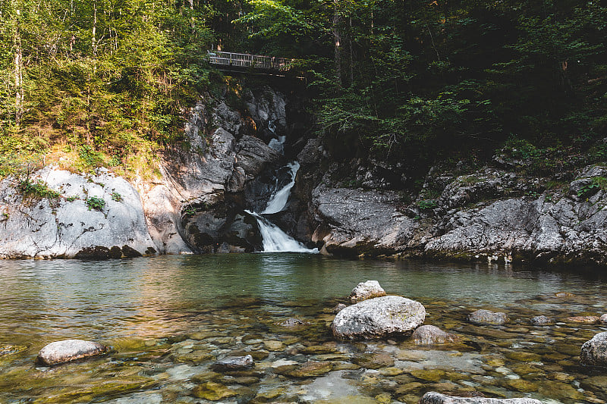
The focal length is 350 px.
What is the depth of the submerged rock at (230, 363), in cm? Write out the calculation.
Edge pixels: (211, 365), (253, 361)
Actual span ≈ 35.8 cm
Apparent span = √((253 - 211)² + (365 - 361)²) = 42 px
Distance = focal length × actual span / apparent span = 350 × 35.8 / 42 = 298.3 cm
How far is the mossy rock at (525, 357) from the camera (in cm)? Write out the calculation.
Edge pixels: (506, 354), (540, 359)
Actual span ≈ 31.4 cm
Apparent span = √((540 - 506)² + (359 - 354)²) = 34 px
Distance = focal length × actual span / apparent span = 350 × 31.4 / 34 = 323.2 cm
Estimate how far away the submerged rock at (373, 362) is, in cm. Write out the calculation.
Edge pixels: (352, 361), (394, 361)
Actual span ≈ 36.9 cm
Apparent span = 394 - 352 = 42 px
Distance = focal length × actual span / apparent span = 350 × 36.9 / 42 = 307.5 cm
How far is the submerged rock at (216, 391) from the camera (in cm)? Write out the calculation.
Edge pixels: (193, 388), (234, 395)
Actual span ≈ 30.0 cm
Apparent span = √((234 - 193)² + (395 - 388)²) = 42 px
Distance = focal length × actual span / apparent span = 350 × 30.0 / 42 = 250.0 cm
